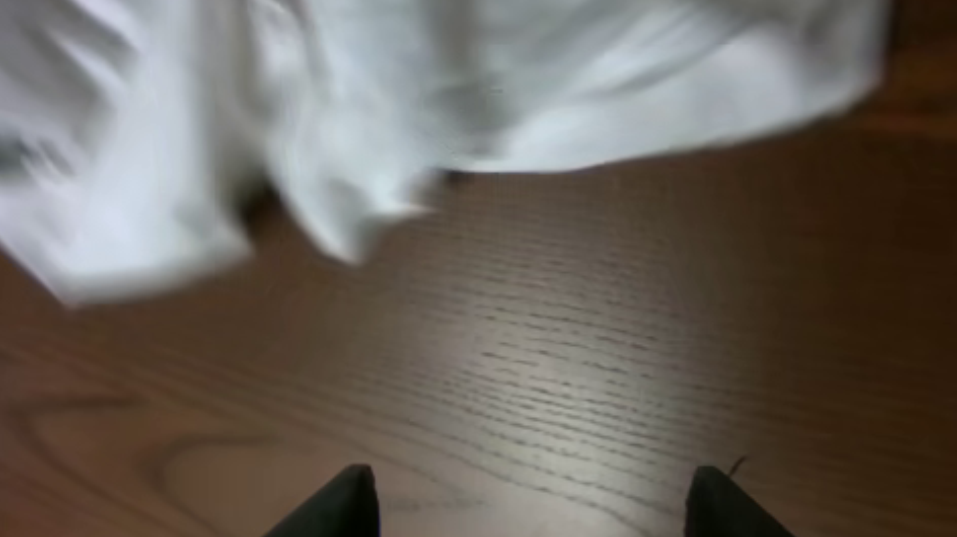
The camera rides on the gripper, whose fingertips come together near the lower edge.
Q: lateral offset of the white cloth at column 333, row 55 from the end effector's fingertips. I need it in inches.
left 3.1 in

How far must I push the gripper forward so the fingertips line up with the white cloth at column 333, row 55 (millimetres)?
199 mm

